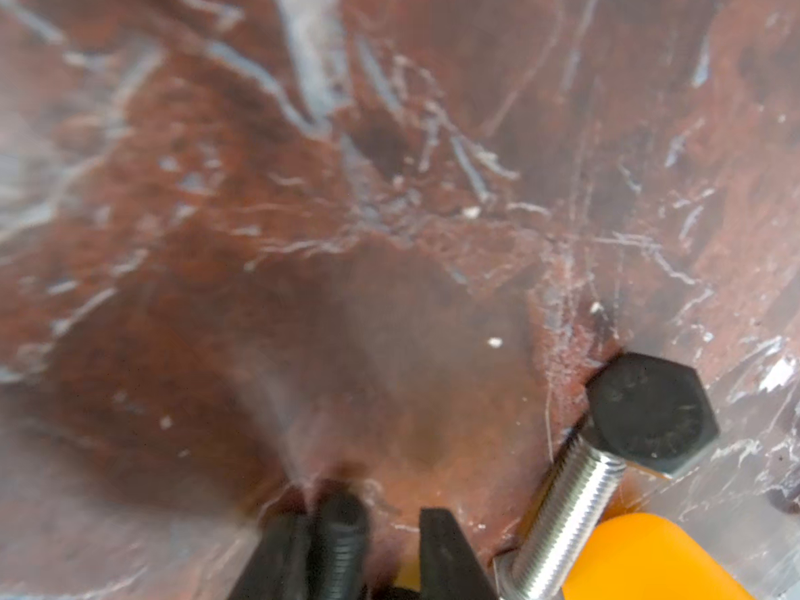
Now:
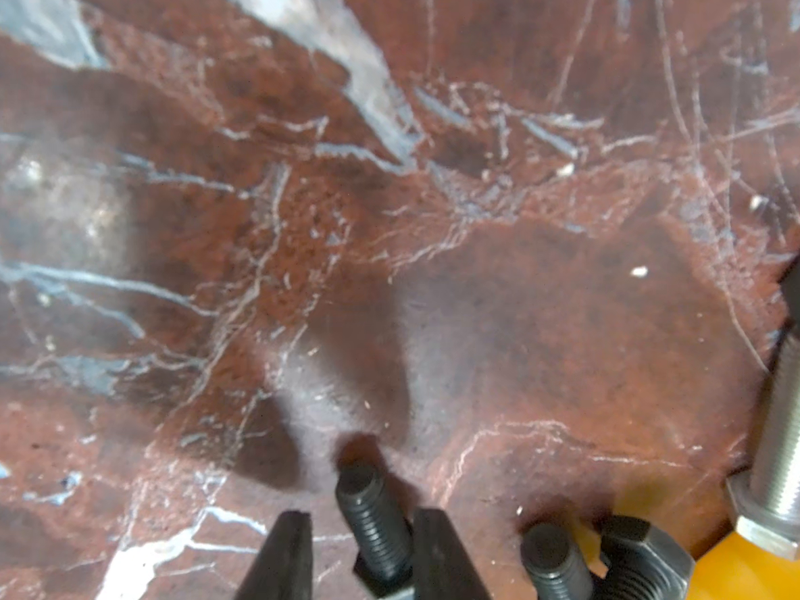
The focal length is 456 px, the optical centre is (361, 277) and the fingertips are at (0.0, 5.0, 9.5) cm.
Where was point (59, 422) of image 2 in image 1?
out of view
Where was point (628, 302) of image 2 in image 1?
[475, 370]
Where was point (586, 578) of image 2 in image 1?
out of view
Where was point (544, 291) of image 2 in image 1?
[410, 336]
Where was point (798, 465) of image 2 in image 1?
[557, 554]
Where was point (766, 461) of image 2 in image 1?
[533, 547]
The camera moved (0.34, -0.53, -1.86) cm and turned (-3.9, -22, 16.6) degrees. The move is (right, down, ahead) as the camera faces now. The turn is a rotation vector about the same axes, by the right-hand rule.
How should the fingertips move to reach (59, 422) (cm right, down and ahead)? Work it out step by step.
Match in image 1: out of view, so can't triangulate
Estimated depth ≈ 8.3 cm
Right of the camera ≈ -5.6 cm
Down from the camera ≈ 2.5 cm
From the fingertips = (right, down, depth) − fingertips = (-5.6, 2.5, 8.3) − (0.0, 5.0, 9.5) = (-5.6, -2.5, -1.2) cm
If I closed now, would that point be between the fingertips? no
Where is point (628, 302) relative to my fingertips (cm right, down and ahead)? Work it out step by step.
Match in image 1: (475, 370)
Lens distortion: small
Corrected for the turn = (475, 370) rotated by (3.9, 22, -16.6) degrees = (712, 282)
Parallax in x = 712 − 628 = 84 px
Pixels from centre = 712 − 361 = 351 px
Depth = (focal length × move right − pixels from centre × move ahead) ÷ parallax = (456 × 0.34 − 351 × (-1.86)) ÷ 84 = (155.04 − (-652.86)) ÷ 84 = 807.9 ÷ 84 = 9.6 cm
Right of the camera = (x − centre x) × depth ÷ focal length = (628 − 361) × 9.6 ÷ 456 = 5.6 cm
Down from the camera = (y − centre y) × depth ÷ focal length = (302 − 277) × 9.6 ÷ 456 = 0.5 cm
From the fingertips = (right, down, depth) − fingertips = (5.6, 0.5, 9.6) − (0.0, 5.0, 9.5) = (5.6, -4.5, 0.1) cm
If I closed now, would that point be between the fingertips? no
